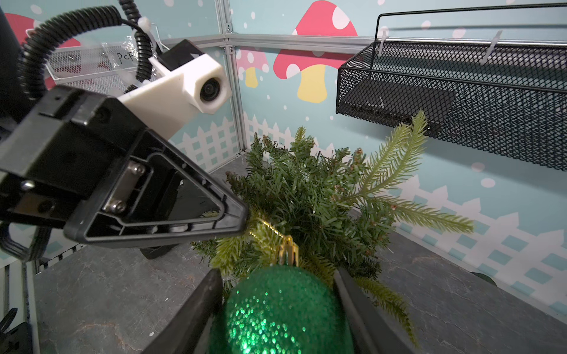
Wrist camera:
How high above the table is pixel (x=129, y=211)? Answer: 38.4 centimetres.
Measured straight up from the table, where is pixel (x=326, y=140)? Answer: 16.2 centimetres.
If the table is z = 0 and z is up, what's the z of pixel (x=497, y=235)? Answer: 8.9 centimetres.
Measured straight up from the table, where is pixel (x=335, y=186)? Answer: 36.8 centimetres.
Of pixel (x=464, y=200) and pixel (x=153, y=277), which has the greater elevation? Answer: Pixel (x=464, y=200).
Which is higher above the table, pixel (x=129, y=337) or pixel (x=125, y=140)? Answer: Pixel (x=125, y=140).
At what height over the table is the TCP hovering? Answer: 37.1 centimetres.
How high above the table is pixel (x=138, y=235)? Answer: 38.0 centimetres.
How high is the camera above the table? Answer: 46.8 centimetres.
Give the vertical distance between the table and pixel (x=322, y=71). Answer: 34.9 centimetres.
